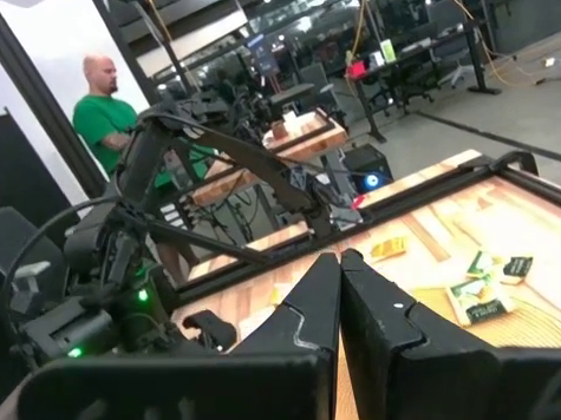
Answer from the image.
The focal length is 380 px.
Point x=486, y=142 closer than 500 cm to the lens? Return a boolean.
True

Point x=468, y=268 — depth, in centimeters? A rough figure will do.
Maybe 53 cm.

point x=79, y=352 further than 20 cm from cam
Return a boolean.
True

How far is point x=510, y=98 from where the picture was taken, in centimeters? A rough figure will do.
It's 377 cm away.

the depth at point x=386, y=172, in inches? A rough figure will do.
It's about 92 in away.

